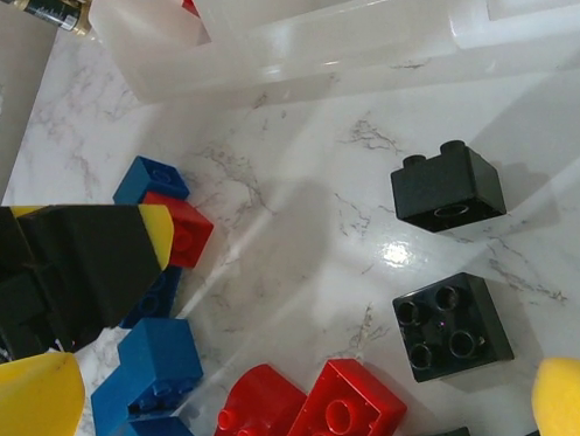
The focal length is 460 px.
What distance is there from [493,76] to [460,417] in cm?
13.7

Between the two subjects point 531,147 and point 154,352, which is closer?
point 531,147

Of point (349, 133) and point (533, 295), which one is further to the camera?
point (349, 133)

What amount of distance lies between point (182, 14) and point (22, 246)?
0.728 feet

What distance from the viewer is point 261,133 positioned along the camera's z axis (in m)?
0.283

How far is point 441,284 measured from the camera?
0.165 metres

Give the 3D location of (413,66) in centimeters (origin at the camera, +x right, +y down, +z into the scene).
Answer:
(6.0, -7.3, 21.6)

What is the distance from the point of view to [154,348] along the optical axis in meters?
0.264

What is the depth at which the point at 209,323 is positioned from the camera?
0.281 m

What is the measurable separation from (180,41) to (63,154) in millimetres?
231

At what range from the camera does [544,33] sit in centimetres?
15.0

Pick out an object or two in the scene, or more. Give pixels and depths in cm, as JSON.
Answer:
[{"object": "red oblong brick", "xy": [336, 427], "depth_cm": 18.3}]

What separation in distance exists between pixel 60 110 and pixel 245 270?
393mm

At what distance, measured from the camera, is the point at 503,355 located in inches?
6.13

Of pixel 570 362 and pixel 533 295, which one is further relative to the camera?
pixel 533 295

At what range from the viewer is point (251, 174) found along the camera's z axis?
0.926 ft

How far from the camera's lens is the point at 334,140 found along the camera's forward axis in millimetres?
241

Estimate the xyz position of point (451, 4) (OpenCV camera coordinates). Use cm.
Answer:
(5.8, -7.7, 15.9)
